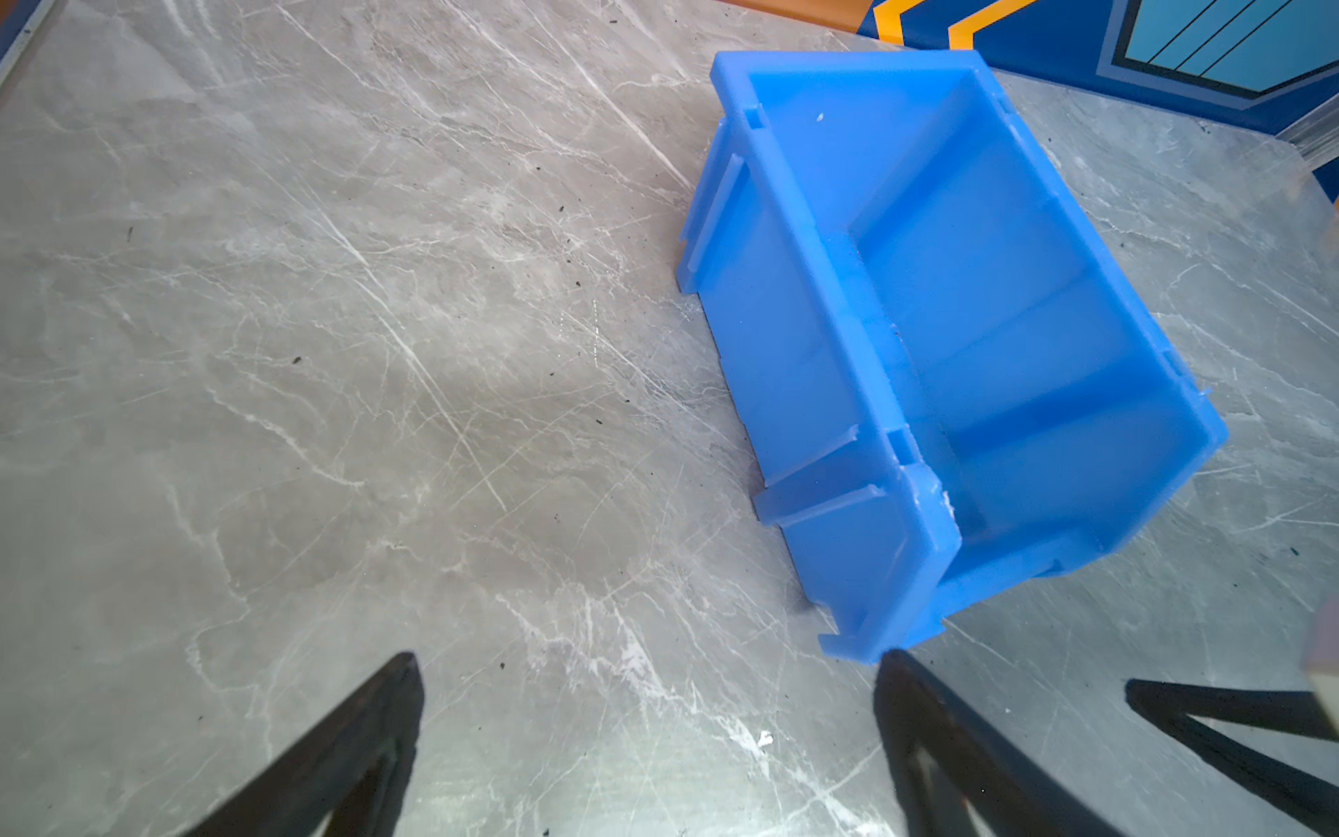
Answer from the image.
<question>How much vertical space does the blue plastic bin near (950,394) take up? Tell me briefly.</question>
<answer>As it sits, the blue plastic bin near (950,394) is 11.2 cm tall.</answer>
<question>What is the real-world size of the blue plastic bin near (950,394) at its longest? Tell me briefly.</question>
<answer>Measured end to end, the blue plastic bin near (950,394) is approximately 25.1 cm.</answer>
